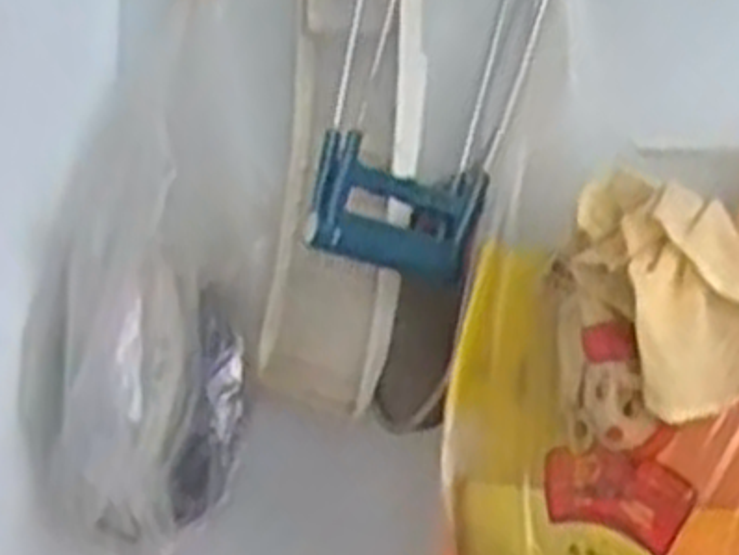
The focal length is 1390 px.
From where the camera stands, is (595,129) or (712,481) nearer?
(712,481)

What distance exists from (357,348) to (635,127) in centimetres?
19.5

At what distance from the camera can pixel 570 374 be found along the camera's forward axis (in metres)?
0.567

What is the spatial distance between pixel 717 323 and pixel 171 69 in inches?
16.07

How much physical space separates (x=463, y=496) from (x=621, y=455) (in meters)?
0.091

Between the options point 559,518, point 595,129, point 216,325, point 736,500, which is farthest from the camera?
point 216,325

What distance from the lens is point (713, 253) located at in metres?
0.521

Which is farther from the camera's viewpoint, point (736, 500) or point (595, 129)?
point (595, 129)

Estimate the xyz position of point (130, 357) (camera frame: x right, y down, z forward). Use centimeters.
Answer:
(-13.3, 4.5, 78.4)

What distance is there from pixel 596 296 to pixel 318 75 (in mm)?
272

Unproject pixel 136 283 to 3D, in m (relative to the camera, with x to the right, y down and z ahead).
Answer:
(-0.132, 0.003, 0.794)

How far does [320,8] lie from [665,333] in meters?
0.318

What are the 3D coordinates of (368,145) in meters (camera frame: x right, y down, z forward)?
(0.000, -0.066, 0.703)

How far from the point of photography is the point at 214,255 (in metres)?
0.781

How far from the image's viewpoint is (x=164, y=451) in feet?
2.601

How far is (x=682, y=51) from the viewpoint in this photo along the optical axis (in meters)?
0.616

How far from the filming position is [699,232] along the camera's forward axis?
1.721ft

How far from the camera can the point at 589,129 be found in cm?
62.8

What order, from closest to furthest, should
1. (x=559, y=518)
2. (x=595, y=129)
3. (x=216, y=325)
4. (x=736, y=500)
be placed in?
(x=736, y=500)
(x=559, y=518)
(x=595, y=129)
(x=216, y=325)

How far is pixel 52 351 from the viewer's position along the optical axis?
2.722 ft

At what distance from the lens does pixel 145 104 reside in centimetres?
81.9

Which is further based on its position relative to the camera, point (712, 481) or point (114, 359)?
point (114, 359)

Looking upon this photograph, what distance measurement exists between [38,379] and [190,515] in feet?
0.459
